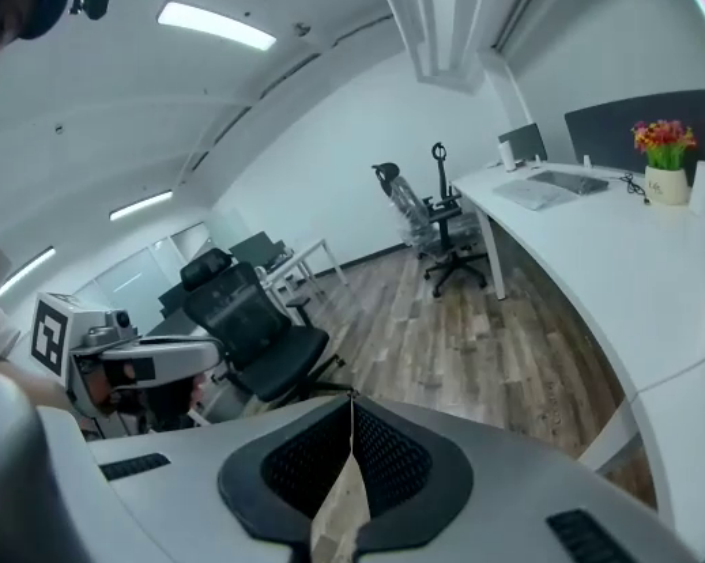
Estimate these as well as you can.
Measure pixel 347,265 to pixel 316,253, straight line.
[A] 1.19 m [B] 0.64 m
=> [B]
Is the separation between pixel 462,162 and the camera under 1 m?
[A] Yes [B] No
=> [B]
what is distance of pixel 335,165 to the camera
[A] 1.72 m [B] 7.04 m [C] 4.40 m [D] 2.76 m
=> [D]
Judging by depth only, is pixel 347,265 nearer to the viewer than pixel 349,117?
[A] Yes [B] No
=> [B]
